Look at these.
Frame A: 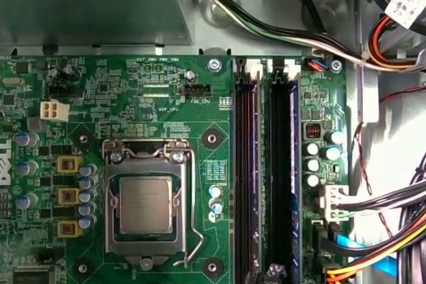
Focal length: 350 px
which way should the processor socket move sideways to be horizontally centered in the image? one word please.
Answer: right
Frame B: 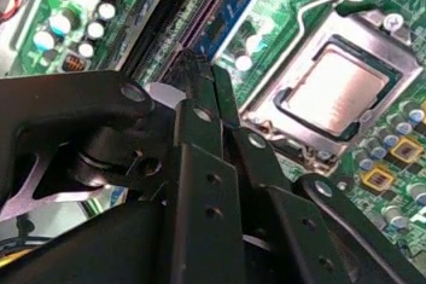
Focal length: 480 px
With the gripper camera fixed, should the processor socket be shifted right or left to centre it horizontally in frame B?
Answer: left
